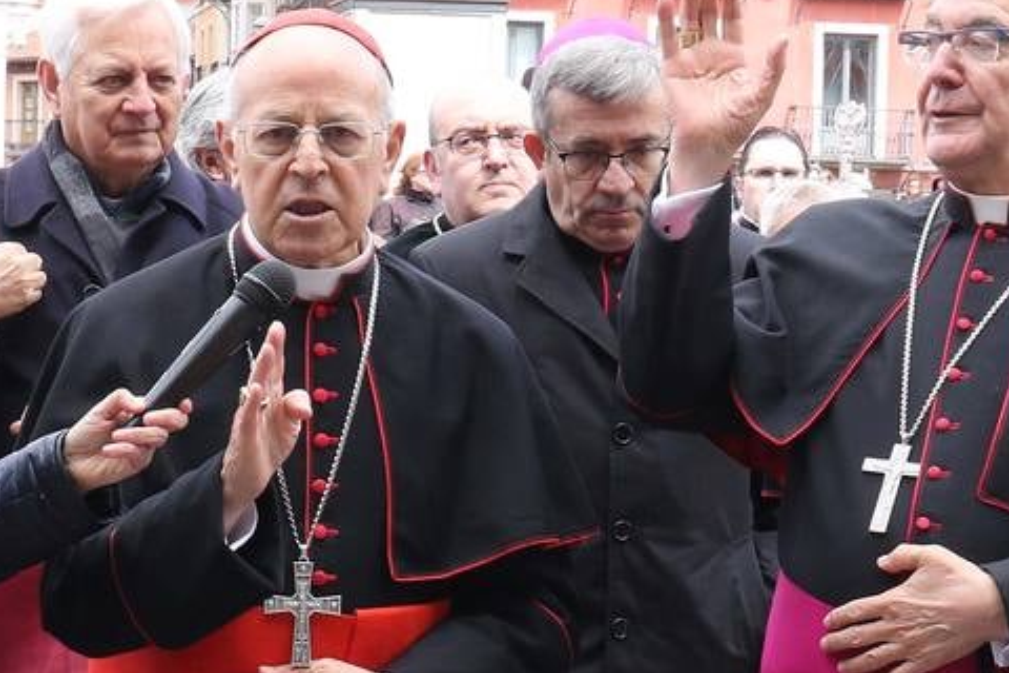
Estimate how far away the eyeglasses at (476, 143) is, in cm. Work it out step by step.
Edge pixels: (440, 145), (525, 141)
Real size ≈ 17.9 cm
Apparent size = sqrt((525 - 440)^2 + (145 - 141)^2) = 85 px
Focal length ≈ 3090 px
Depth = focal length * real size / apparent size = 3090 * 17.9 / 85 = 650.7 cm
